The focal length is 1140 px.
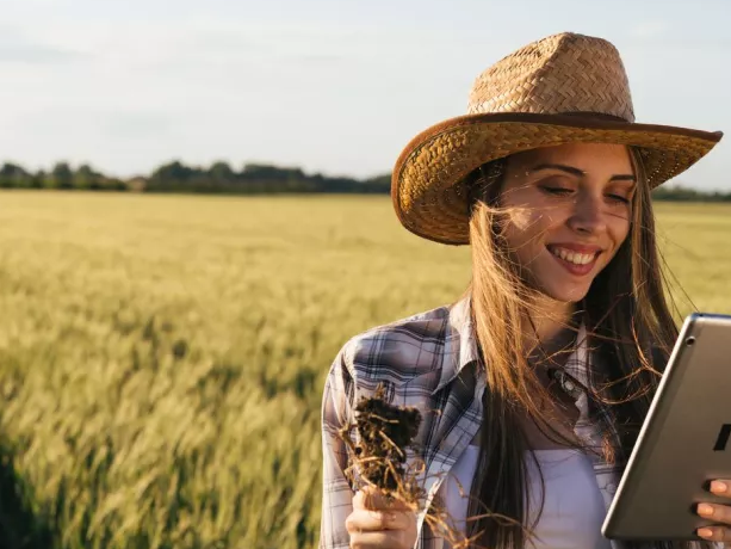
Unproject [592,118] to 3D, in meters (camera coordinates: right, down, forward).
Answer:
(0.31, -0.22, 1.58)

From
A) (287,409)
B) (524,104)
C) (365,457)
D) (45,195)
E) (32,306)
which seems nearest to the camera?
(365,457)

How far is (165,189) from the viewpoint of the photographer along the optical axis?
2660 inches

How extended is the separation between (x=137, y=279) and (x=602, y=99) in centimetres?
1052

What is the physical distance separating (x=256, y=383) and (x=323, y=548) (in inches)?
150

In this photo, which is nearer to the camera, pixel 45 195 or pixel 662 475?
pixel 662 475

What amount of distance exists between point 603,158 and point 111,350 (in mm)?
4683

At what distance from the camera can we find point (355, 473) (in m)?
1.35

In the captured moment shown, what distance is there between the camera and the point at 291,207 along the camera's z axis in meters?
48.4

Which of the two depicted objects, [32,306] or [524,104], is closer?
[524,104]

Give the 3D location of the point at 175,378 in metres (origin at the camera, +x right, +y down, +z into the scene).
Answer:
(-0.87, 0.48, 5.25)

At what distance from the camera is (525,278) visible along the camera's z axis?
1.64 meters

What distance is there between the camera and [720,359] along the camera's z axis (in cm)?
126

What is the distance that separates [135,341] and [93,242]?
47.0 feet

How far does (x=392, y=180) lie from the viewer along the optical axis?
1.93m

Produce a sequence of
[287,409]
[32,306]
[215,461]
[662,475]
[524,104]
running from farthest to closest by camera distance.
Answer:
[32,306], [287,409], [215,461], [524,104], [662,475]

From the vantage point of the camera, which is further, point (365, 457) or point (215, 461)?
point (215, 461)

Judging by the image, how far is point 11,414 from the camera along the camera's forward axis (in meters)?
4.39

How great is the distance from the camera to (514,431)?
1.56m

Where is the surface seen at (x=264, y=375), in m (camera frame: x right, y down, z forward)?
(-0.55, 0.54, 6.16)

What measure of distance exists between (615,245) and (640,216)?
0.29 feet

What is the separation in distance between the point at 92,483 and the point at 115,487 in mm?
175

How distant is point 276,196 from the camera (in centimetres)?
6384
